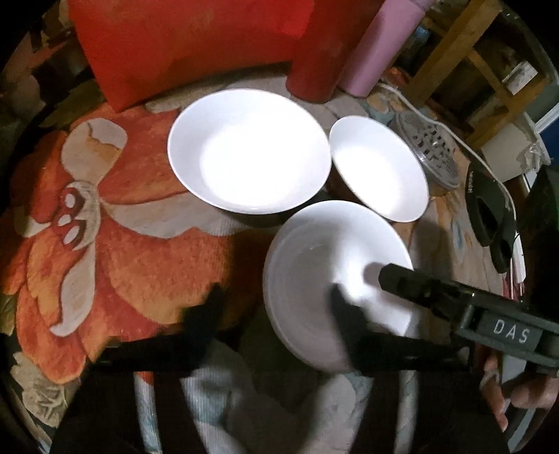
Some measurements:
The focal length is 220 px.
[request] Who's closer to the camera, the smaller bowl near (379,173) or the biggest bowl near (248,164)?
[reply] The biggest bowl.
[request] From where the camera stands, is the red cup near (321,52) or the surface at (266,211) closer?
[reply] The surface at (266,211).
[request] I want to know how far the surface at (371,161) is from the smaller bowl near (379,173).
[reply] 1.5 cm.
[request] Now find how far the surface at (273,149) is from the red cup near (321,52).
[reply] 13.8 cm.
